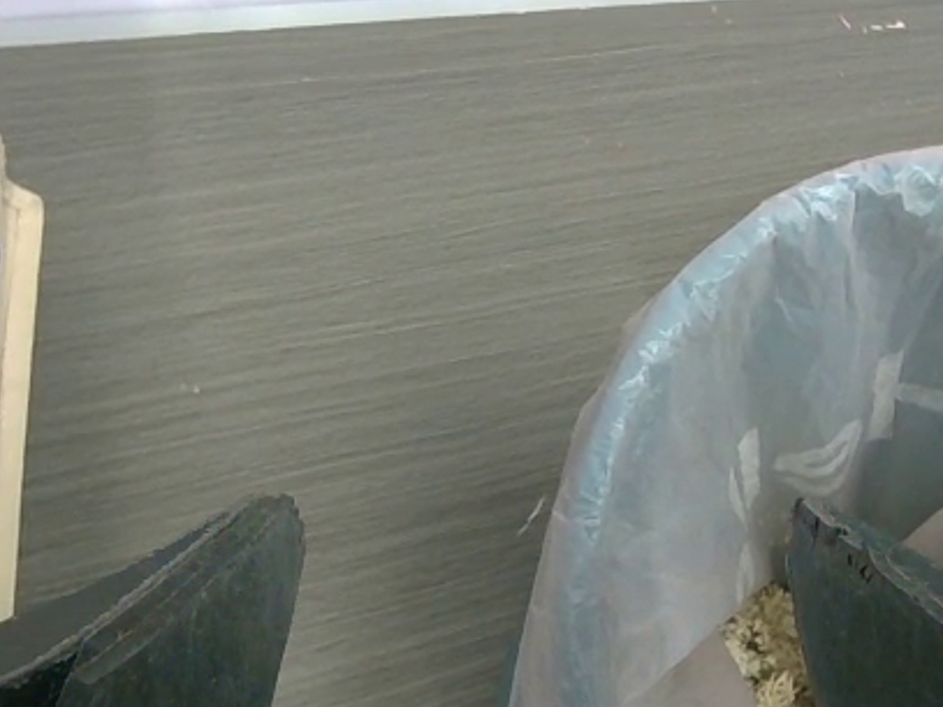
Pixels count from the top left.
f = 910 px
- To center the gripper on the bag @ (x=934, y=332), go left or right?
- right
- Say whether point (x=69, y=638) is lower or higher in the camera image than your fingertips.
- lower
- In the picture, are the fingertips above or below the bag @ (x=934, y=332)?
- below
